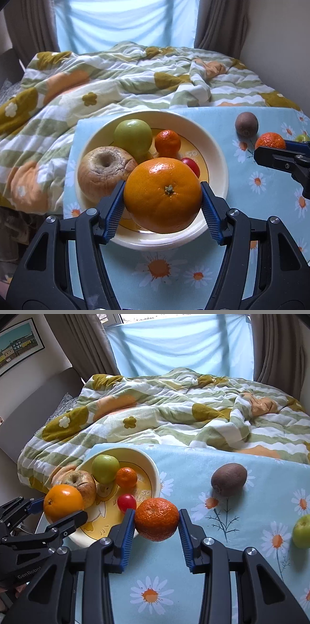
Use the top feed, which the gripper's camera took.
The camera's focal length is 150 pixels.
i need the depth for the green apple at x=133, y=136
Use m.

0.186

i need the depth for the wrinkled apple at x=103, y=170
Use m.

0.141

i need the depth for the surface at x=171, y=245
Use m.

0.130

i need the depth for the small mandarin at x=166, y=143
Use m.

0.196

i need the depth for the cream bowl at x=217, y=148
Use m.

0.194

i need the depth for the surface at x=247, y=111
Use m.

0.296

